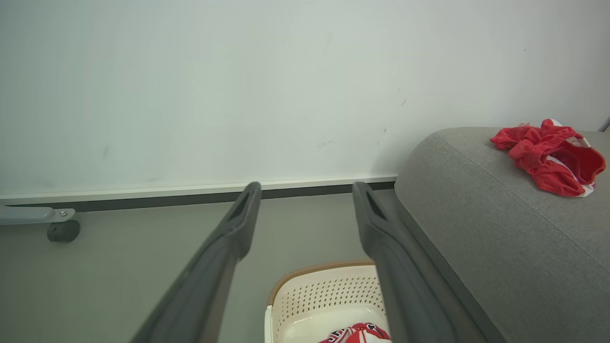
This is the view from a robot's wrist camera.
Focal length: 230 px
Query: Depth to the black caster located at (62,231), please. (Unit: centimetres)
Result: The camera is 51 centimetres from the black caster located at (62,231).
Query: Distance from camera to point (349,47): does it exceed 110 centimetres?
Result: No
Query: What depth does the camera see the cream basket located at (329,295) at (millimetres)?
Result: The cream basket located at (329,295) sits about 502 millimetres away.
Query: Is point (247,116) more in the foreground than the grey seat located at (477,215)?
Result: No
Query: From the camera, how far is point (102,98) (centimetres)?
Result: Around 47 centimetres.
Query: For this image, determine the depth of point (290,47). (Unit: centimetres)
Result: Roughly 51 centimetres.
